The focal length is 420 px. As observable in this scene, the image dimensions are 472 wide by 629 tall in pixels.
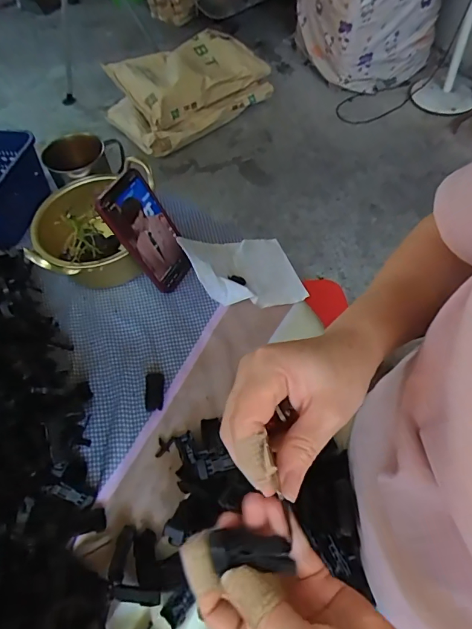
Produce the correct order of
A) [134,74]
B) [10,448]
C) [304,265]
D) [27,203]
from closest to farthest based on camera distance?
[10,448] → [27,203] → [304,265] → [134,74]

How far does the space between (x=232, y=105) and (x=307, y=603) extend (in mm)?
2349

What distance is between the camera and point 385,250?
64.45 inches

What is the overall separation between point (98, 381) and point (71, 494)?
140 mm

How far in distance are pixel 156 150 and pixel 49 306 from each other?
1.659 metres

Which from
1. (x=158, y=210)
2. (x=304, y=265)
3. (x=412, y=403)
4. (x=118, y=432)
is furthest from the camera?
(x=304, y=265)

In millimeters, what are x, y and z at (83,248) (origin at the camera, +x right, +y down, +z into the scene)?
(-203, -88, 554)

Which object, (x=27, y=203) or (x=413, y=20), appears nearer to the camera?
(x=27, y=203)

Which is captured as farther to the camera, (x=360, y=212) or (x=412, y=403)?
(x=360, y=212)

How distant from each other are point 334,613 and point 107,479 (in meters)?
0.312

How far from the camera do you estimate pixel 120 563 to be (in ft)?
1.321

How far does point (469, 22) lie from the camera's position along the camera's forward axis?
6.233 feet

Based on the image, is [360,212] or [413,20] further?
[413,20]

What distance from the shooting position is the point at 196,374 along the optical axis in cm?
51.7

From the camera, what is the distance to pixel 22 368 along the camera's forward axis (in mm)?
435

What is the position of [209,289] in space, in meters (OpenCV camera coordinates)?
(-0.035, -0.034, 0.557)

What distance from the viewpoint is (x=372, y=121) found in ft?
6.924

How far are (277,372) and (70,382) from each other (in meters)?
0.376

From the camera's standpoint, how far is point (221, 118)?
2162 millimetres

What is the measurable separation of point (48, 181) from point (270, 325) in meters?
0.493

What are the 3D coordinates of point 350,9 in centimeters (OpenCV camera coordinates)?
(55.0, -145.8, 199.1)

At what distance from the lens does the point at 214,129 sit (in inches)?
83.94

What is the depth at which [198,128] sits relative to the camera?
212.0 centimetres
